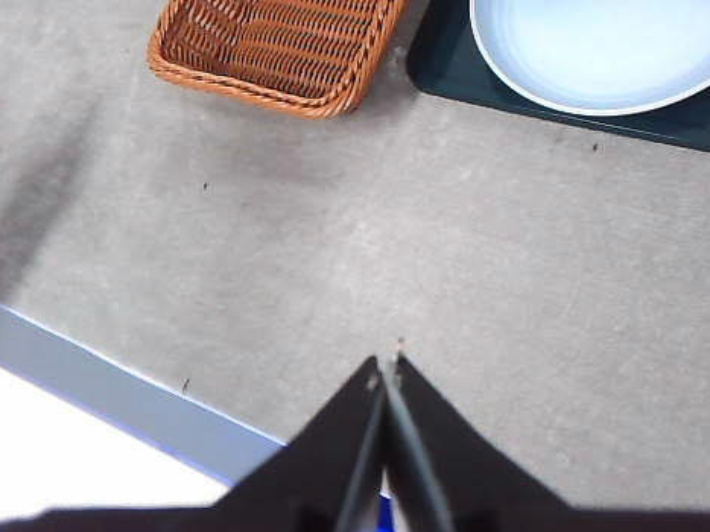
In the actual world, the plate located at (602, 55) is how far from the spot at pixel (22, 379)? Around 0.506 metres
closest to cam between the spot at pixel (88, 187) and the plate located at (602, 55)? The plate located at (602, 55)
Which is the far one, the spot at pixel (368, 88) or the spot at pixel (660, 3)? The spot at pixel (368, 88)
Can you tell how far the spot at pixel (22, 379) is from the camera? Around 0.569 metres
The spot at pixel (204, 84) is how far from the spot at pixel (409, 281)? Around 0.208 metres
